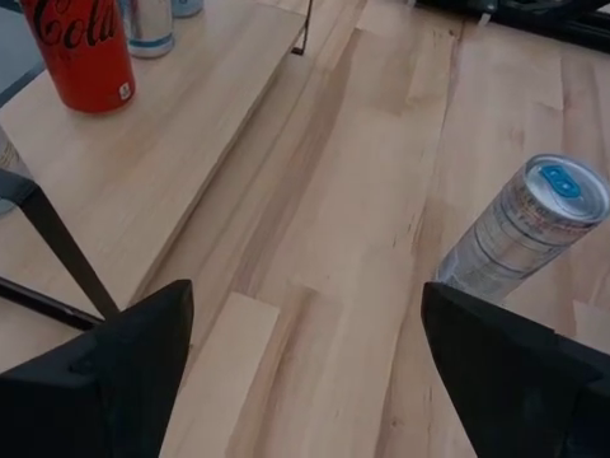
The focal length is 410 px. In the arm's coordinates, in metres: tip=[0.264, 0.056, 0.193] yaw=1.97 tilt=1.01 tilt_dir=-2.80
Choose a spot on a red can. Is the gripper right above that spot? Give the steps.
Red can: at (76, 26)
Going straight down, the gripper lands at: (271, 451)
Error right in the picture ≈ -0.153 m
Error up in the picture ≈ 0.242 m
Picture right, in the arm's axes = (cos(yaw), sin(yaw)) = (cos(1.97), sin(1.97)) = (-0.389, 0.921)
Picture up, in the arm's axes = (-sin(yaw), cos(yaw)) = (-0.921, -0.389)
Move = error right × picture right + error up × picture up = -0.153 × (-0.389, 0.921) + 0.242 × (-0.921, -0.389) = (-0.163, -0.235) m
Target = tip + move = (0.264, 0.056) + (-0.163, -0.235) = (0.101, -0.179) m
Length of the move = √((-0.163)² + (-0.235)²) = 0.286 m
Lined up (within 0.02 m)? 0.286 ≥ 0.02, so no
